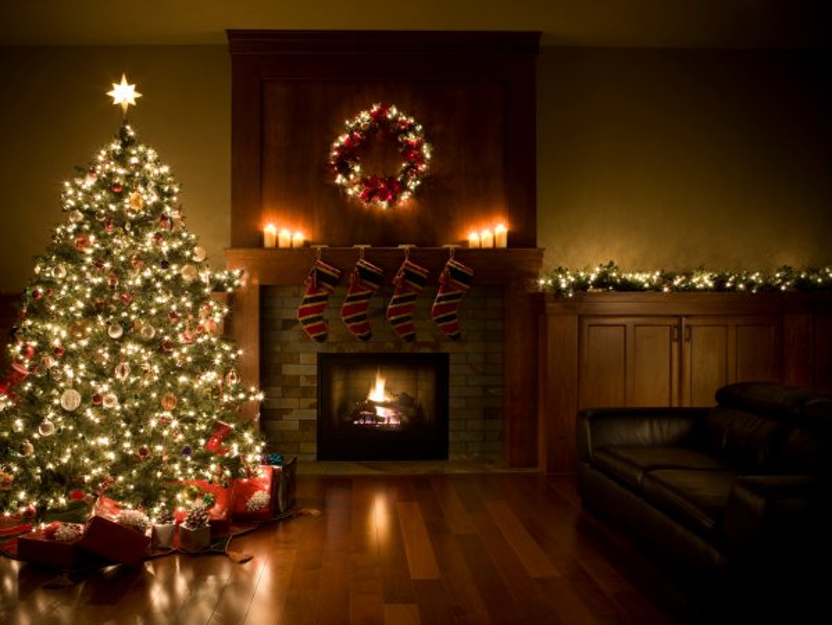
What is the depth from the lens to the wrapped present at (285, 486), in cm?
427.0
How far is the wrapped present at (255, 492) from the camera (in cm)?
412.1
